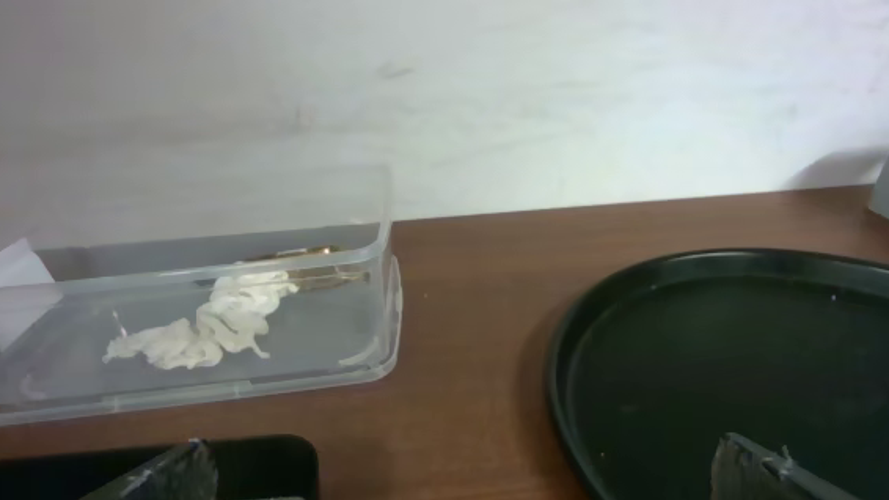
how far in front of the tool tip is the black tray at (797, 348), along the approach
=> That'd be 24.7 cm.
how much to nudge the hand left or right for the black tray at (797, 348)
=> From here, 24.5 cm right.
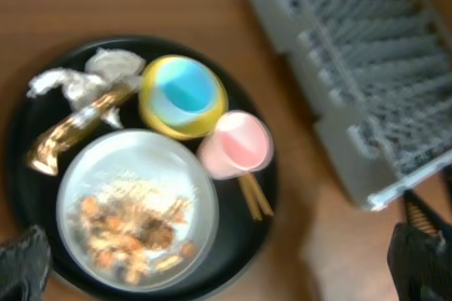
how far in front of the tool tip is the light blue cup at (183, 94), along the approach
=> That'd be 34.1 cm.
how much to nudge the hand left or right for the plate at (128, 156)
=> From here, 11.7 cm left.
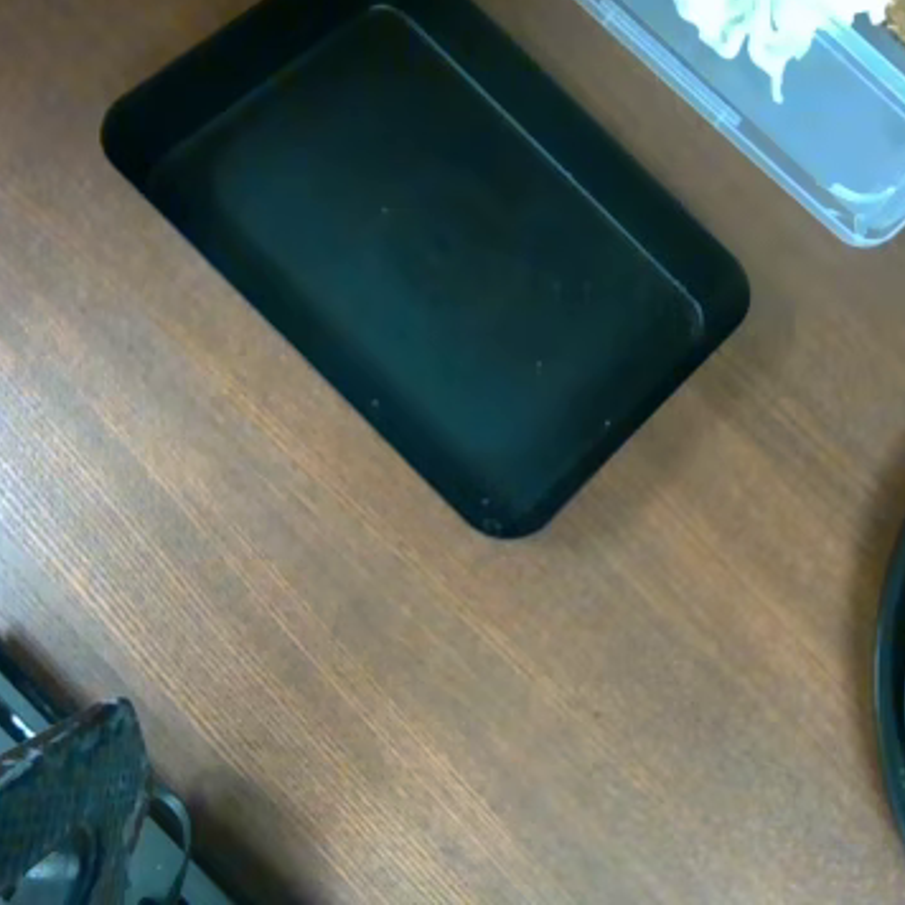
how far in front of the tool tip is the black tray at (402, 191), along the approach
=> That'd be 36.5 cm.
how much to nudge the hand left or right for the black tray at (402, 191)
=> From here, 7.7 cm left.
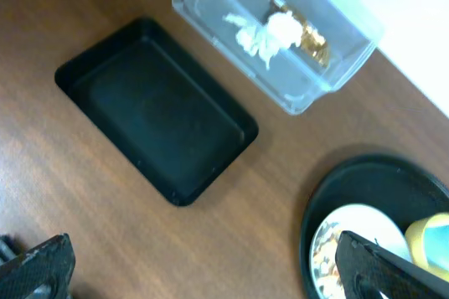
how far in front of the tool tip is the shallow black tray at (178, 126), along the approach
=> That'd be 34.0 cm.
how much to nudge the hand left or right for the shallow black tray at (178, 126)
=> From here, 4.8 cm left.
